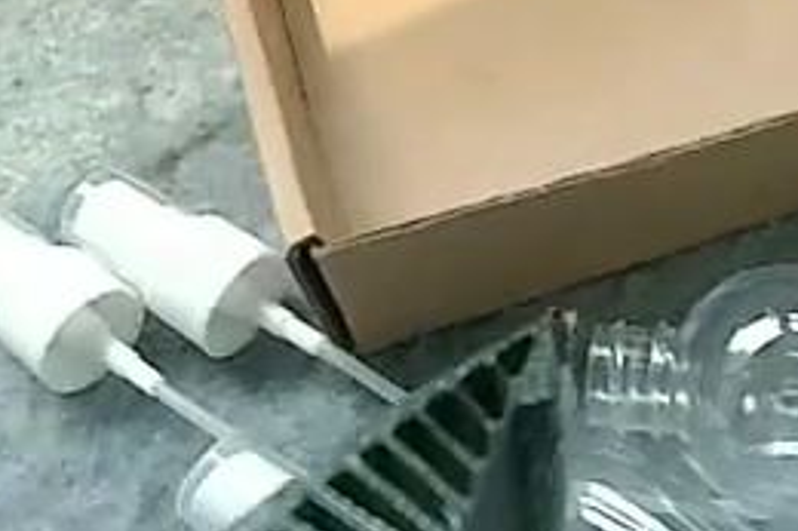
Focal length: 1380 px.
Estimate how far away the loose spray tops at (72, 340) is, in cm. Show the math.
Actual size ~ 2.3 cm
Edges: (38, 379), (124, 283)
Apparent size = sqrt((124 - 38)**2 + (379 - 283)**2) = 129 px
Distance from the camera = focal length * actual size / apparent size = 1380 * 2.3 / 129 = 24.6 cm
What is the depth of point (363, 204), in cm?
28.3
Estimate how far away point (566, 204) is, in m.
0.24
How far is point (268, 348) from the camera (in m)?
0.27
